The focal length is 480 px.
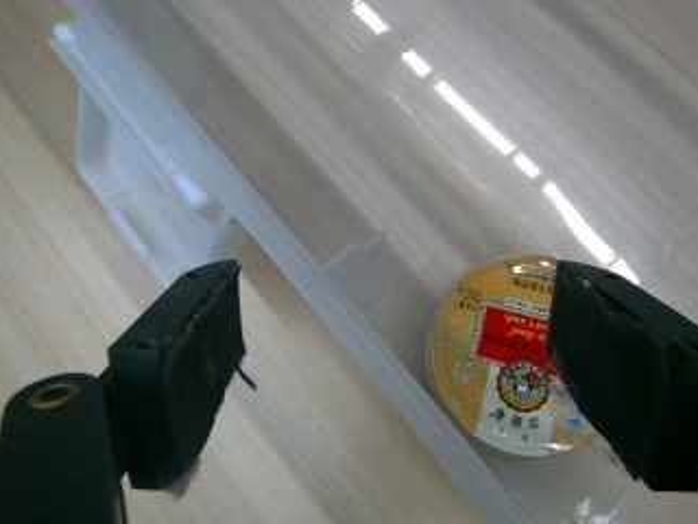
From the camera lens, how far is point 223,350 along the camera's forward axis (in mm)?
87

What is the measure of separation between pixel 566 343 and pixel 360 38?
178mm

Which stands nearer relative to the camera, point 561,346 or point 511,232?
point 561,346

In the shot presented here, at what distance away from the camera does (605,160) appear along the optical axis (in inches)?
7.92

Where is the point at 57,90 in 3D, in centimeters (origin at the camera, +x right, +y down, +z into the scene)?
(-14.0, -8.2, 22.8)

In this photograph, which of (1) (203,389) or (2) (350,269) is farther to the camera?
(2) (350,269)

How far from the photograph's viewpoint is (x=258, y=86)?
219mm

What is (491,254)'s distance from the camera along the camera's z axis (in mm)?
198

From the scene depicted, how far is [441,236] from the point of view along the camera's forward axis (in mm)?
200

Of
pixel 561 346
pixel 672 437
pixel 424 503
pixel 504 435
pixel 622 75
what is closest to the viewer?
pixel 672 437

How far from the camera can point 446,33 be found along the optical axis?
21.7cm

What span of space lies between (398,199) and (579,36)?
0.369 feet

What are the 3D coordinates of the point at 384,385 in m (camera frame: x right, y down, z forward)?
(0.015, 0.050, 0.192)

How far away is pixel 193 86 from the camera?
222mm

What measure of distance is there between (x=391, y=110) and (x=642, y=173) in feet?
0.364

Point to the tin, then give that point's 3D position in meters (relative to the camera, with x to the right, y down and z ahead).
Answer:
(511, 354), at (0.056, 0.032, 0.161)

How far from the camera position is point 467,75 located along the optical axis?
0.213 metres

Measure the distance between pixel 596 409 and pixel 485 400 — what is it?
7.7 cm
